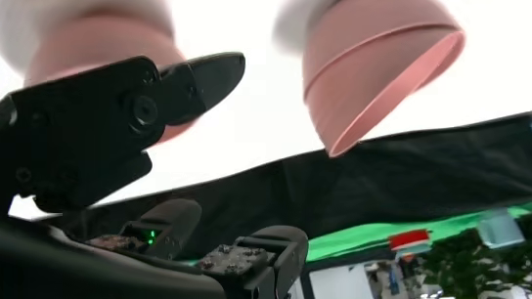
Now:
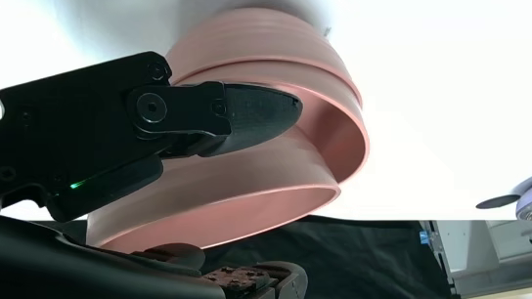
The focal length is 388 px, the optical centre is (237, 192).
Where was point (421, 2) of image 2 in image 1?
out of view
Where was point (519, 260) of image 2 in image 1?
out of view
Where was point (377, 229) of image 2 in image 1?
[483, 130]
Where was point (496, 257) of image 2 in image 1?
out of view
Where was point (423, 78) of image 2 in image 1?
out of view
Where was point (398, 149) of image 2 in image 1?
[499, 50]
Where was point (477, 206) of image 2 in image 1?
out of view
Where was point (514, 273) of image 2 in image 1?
out of view
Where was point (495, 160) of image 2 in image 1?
out of view
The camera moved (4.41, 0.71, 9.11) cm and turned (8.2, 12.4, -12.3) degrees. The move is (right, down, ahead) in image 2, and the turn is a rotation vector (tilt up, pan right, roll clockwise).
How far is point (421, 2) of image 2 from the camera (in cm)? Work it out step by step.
Same point in image 1: out of view, so can't triangulate
Estimated depth ≈ 22.1 cm
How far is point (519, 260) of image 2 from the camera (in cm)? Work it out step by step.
Same point in image 1: out of view, so can't triangulate
Estimated depth ≈ 169.8 cm
